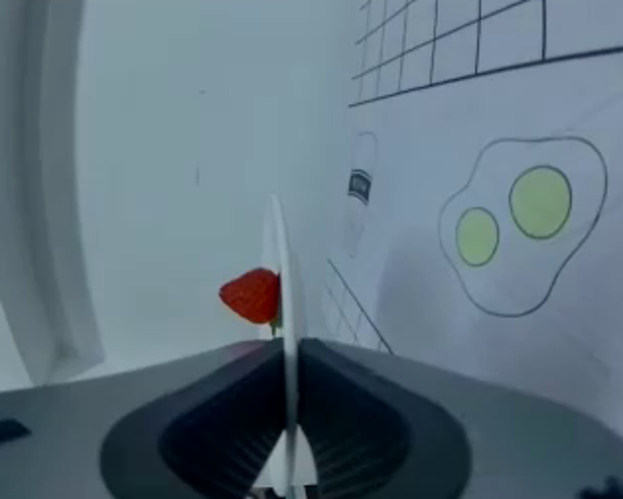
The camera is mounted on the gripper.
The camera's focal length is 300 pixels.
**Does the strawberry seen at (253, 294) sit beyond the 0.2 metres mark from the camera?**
no

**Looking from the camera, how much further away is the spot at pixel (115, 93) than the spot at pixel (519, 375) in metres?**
Approximately 0.305 metres.

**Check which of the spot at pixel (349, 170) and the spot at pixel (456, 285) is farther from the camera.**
The spot at pixel (349, 170) lies farther out.

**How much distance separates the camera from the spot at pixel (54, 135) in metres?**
Looks like 0.487 metres.

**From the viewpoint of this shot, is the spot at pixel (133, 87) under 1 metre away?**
yes

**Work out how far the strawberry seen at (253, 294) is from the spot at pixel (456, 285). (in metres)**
About 0.176 metres.

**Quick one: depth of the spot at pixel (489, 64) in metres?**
Roughly 0.190 metres from the viewpoint.

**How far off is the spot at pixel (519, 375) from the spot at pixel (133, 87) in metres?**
It's about 0.714 metres.

